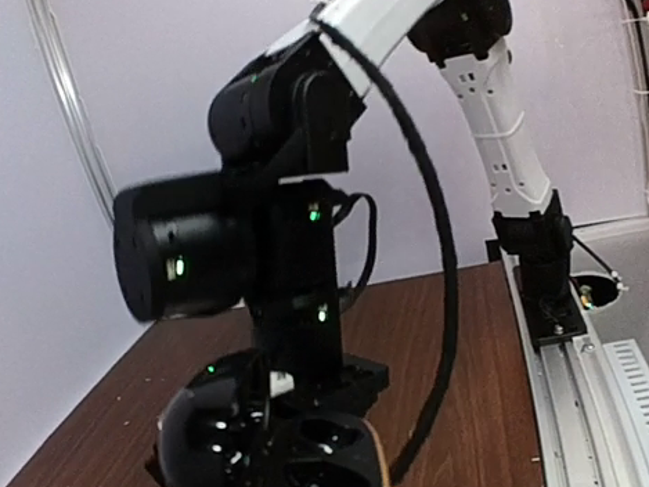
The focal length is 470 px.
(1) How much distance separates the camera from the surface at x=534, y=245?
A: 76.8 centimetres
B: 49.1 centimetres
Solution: B
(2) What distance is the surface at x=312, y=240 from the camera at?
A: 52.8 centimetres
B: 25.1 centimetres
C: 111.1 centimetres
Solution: B
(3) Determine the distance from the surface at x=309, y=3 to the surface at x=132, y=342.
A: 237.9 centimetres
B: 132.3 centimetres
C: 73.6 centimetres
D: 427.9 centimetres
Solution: C
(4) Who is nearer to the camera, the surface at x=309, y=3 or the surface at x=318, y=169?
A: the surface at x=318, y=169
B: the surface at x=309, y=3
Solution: A
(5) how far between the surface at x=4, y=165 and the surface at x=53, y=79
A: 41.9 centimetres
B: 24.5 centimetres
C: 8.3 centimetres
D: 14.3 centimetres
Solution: B
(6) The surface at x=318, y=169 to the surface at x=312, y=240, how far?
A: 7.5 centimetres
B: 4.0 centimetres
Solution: B
